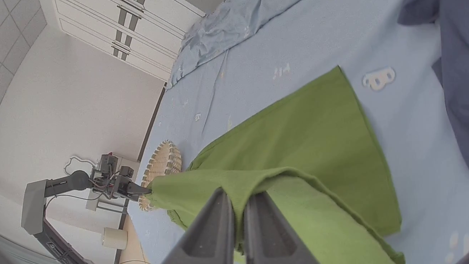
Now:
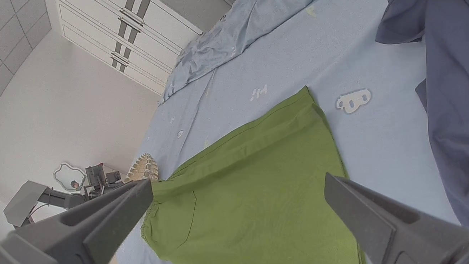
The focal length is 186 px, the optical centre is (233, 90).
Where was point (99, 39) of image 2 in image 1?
[98, 29]
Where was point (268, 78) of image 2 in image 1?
[289, 57]
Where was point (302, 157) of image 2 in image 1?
[335, 128]
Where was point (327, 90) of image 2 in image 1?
[353, 69]
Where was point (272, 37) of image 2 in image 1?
[287, 17]
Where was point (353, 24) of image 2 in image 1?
[370, 5]
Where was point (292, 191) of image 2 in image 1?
[329, 158]
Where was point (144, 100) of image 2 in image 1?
[148, 87]
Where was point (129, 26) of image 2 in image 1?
[129, 13]
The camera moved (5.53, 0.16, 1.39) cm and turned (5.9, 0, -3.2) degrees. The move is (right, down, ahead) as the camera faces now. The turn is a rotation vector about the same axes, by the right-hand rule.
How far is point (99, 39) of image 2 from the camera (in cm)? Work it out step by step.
Match in image 1: (98, 29)
Lens distortion: too large to triangulate
Depth by eye ~ 182.5 cm
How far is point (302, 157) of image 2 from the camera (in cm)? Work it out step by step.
Match in image 1: (335, 128)
Lens distortion: too large to triangulate
Depth by eye ~ 23.0 cm
